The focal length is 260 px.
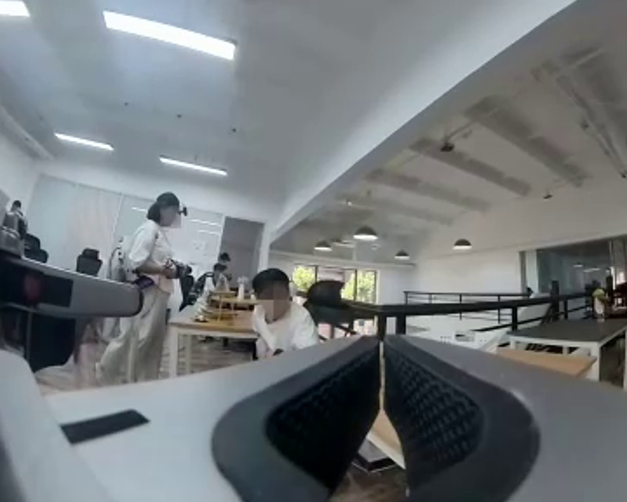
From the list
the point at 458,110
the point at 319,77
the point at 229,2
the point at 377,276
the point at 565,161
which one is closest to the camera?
the point at 458,110

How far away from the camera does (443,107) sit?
1.207 metres

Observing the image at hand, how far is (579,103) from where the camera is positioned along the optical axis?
183.6cm

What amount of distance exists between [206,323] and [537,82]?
4354 mm

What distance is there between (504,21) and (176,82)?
14.379ft

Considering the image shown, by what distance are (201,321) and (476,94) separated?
2.399 metres

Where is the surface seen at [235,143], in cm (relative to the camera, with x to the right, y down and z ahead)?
(-168.3, -215.4, 522.9)

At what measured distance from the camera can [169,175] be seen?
18.084 feet

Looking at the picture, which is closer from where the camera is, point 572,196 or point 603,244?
point 603,244

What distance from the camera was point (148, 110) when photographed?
4.357m

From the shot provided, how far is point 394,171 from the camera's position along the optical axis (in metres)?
5.515

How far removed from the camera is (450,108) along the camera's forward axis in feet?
3.967

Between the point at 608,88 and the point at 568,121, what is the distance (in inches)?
39.12

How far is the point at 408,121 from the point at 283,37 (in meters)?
2.130

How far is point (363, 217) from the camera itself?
754.4 centimetres

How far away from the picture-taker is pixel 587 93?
1715 millimetres

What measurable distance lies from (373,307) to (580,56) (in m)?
3.315

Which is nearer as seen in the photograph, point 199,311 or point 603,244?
point 199,311

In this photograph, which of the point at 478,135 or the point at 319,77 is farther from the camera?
the point at 478,135

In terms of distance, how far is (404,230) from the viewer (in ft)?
24.433

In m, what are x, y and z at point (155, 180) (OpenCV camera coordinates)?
(-3.489, -1.396, 5.435)

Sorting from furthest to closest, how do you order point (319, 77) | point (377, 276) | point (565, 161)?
point (377, 276), point (565, 161), point (319, 77)

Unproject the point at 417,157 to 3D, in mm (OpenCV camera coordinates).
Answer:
(2010, -1834, 4652)
